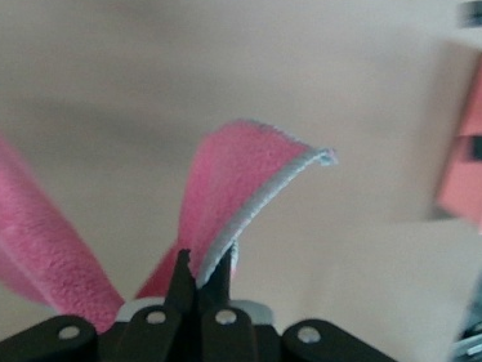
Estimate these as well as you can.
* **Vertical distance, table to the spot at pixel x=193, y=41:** 0.0 cm
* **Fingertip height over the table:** 37.2 cm
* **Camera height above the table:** 49.0 cm
